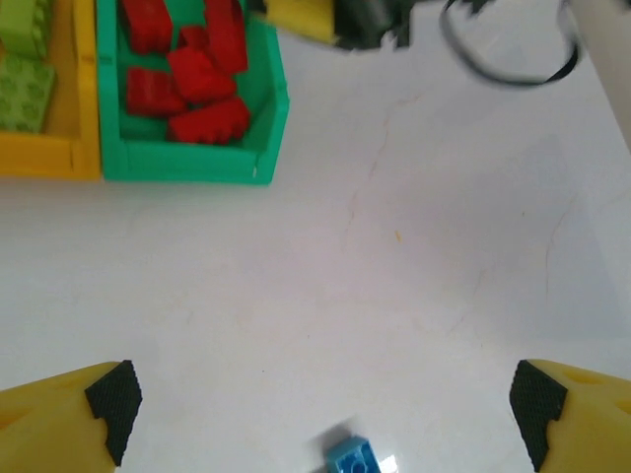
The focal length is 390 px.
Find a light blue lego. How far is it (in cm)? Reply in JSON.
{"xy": [351, 455], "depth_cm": 29.1}
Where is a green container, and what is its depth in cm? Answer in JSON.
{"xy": [136, 152], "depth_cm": 25.9}
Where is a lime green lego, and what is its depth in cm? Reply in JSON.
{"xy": [27, 81], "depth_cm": 27.2}
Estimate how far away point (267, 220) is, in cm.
33.3
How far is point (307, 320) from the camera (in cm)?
32.4
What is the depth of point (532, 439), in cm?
8.5
